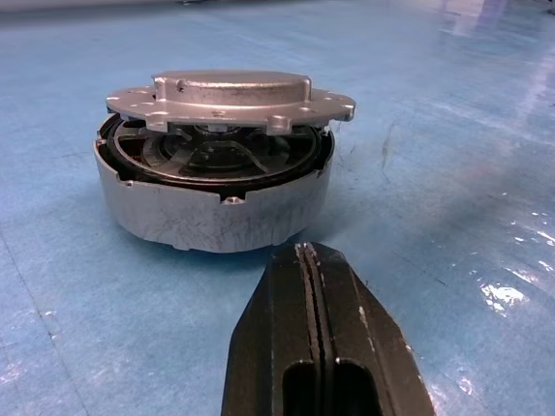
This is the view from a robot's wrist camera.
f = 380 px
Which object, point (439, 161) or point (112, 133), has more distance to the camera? Point (439, 161)
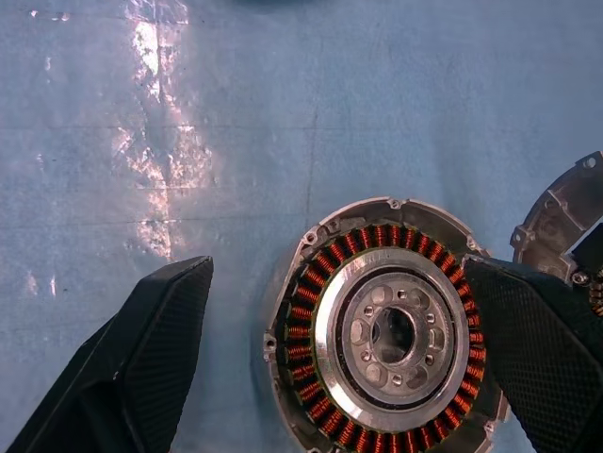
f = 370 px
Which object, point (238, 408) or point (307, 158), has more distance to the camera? Point (307, 158)
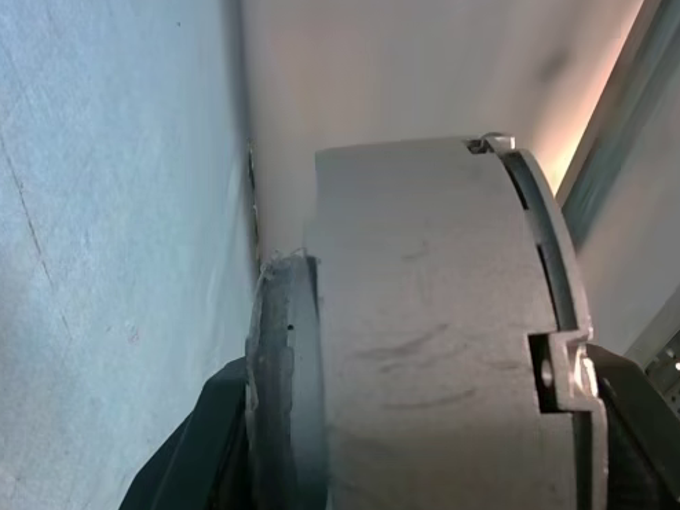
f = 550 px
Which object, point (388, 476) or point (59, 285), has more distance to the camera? Point (59, 285)
